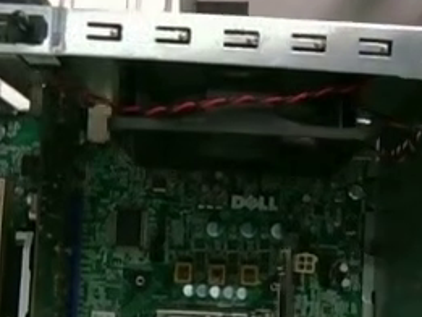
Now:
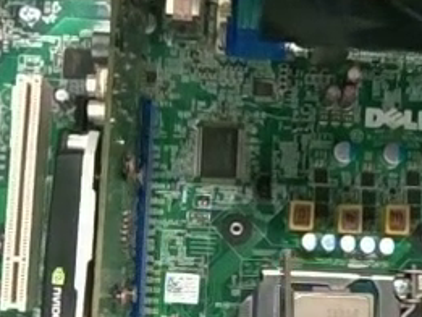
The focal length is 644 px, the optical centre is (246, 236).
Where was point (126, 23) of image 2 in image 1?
[53, 159]
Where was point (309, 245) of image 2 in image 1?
[188, 292]
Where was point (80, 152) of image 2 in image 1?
[21, 244]
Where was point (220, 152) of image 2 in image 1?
[129, 228]
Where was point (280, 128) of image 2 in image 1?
[171, 210]
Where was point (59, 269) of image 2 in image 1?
out of view
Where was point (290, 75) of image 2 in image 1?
[178, 173]
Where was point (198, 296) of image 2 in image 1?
out of view
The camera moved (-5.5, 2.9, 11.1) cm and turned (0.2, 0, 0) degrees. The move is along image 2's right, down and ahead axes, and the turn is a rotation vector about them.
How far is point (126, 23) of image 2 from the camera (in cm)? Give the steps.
In image 1: (53, 159)
Lens distortion: small
Corrected for the turn = (53, 159) rotated by (-0.2, 0, 0) degrees = (53, 161)
Parallax in y = 161 - 23 = 138 px
Pixels from centre = 161 - 236 = -75 px
Depth = (focal length * move down - pixels from centre * move ahead) / parallax = (644 * 2.9 - (-75) * 11.1) / 138 = (1867.6 - (-832.5)) / 138 = 2700.1 / 138 = 19.6 cm
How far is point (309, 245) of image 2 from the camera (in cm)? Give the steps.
In image 1: (188, 292)
Lens distortion: small
Corrected for the turn = (188, 292) rotated by (-0.2, 0, 0) degrees = (188, 294)
Parallax in x = 188 - 309 = -121 px
Pixels from centre = 188 - 246 = -58 px
Depth = (focal length * move right - pixels from centre * move ahead) / parallax = (644 * (-5.5) - (-58) * 11.1) / (-121) = (-3542 - (-643.8)) / (-121) = -2898.2 / (-121) = 24.0 cm
